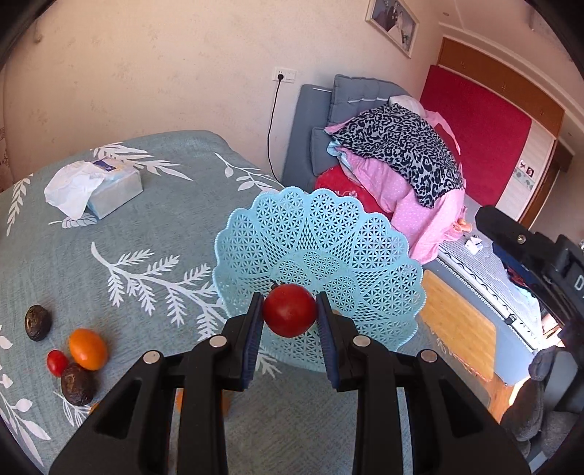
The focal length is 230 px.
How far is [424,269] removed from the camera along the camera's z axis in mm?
1070

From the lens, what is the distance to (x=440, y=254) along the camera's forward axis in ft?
3.38

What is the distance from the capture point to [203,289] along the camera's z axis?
22.2 centimetres

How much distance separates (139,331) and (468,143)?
3684 mm

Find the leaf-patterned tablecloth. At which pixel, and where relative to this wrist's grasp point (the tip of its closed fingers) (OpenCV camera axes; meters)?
[153, 234], offset (-0.175, -0.044, 0.123)

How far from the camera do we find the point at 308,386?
6.75 inches

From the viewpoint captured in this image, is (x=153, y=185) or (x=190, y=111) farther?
(x=190, y=111)

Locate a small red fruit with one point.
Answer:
[57,362]

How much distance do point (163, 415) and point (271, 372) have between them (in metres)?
0.15

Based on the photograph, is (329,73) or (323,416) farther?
(329,73)

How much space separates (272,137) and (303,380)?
1.46 m

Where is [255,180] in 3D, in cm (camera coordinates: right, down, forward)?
(-6.1, -10.8, 38.7)

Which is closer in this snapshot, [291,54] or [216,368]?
[216,368]

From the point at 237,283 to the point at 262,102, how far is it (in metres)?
1.28

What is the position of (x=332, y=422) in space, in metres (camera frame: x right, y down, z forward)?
(0.037, 0.157, 0.146)

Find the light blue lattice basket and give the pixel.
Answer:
(329, 227)

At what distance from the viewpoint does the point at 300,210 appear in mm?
285

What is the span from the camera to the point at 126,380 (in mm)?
48

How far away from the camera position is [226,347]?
0.07 metres

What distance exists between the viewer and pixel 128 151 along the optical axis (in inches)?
14.03

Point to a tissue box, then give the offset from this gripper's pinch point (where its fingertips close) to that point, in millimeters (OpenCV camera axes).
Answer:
(110, 190), offset (-253, -107, 107)

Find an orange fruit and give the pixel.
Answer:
[88,348]
